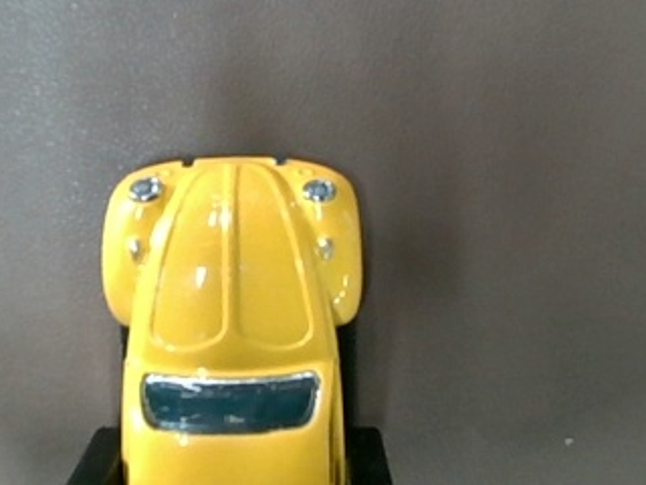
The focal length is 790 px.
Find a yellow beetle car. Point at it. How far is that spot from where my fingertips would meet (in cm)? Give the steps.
Where the fingertips would meet: pixel (235, 468), depth ≈ 16.4 cm
Yellow beetle car: pixel (231, 253), depth ≈ 13.3 cm
Ahead = object depth − fingertip depth = 13.3 − 16.4 = -3.1 cm
Right of the fingertips ≈ 0.1 cm
Down from the fingertips ≈ -4.8 cm
Straight-line distance = √(ahead² + right² + down²) = √((-3.1)² + 0.1² + (-4.8)²) = 5.7 cm
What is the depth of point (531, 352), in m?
0.161
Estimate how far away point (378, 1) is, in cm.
15.0
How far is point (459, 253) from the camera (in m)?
0.157
